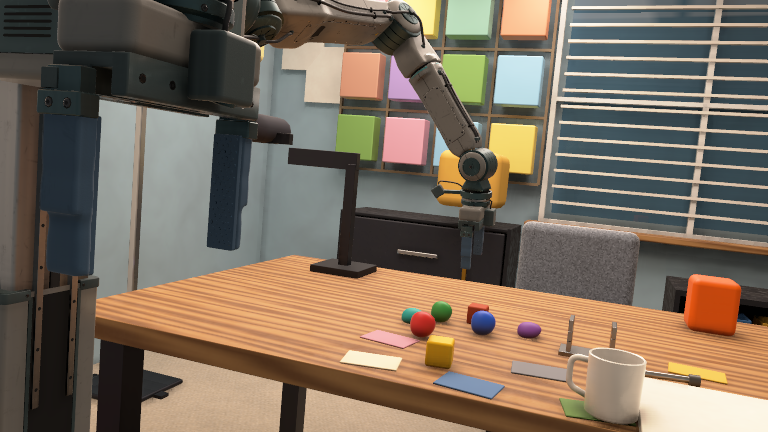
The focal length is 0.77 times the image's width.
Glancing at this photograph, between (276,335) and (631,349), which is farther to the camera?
(631,349)

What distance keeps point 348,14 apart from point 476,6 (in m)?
2.63

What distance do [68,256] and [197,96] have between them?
0.10 metres

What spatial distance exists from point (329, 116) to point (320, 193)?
1.780ft

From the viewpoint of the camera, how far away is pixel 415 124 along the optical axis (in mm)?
3731

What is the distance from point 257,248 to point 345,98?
1273mm

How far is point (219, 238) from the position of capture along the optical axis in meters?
0.39

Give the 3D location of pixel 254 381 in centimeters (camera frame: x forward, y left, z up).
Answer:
(299.9, 65.1, -83.2)

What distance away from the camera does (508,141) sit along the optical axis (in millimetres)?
3536

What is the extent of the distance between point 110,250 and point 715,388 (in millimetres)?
2785

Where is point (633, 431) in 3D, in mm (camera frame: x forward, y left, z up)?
(951, -398, -344)

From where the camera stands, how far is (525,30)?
11.388ft

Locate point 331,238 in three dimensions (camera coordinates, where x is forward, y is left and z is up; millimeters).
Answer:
(4205, 370, -159)

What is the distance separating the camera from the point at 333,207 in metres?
4.19

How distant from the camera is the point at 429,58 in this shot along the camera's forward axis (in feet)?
4.27

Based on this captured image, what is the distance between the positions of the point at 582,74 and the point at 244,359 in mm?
2933

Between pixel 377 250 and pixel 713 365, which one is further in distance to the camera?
pixel 377 250

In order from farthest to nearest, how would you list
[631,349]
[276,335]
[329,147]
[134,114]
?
[329,147] → [134,114] → [631,349] → [276,335]

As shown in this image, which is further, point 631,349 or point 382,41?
point 631,349

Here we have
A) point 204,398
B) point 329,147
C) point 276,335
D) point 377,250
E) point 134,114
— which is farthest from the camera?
point 329,147

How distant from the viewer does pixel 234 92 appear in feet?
1.02

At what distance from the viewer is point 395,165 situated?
12.948 feet

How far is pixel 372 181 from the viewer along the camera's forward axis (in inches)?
160.46
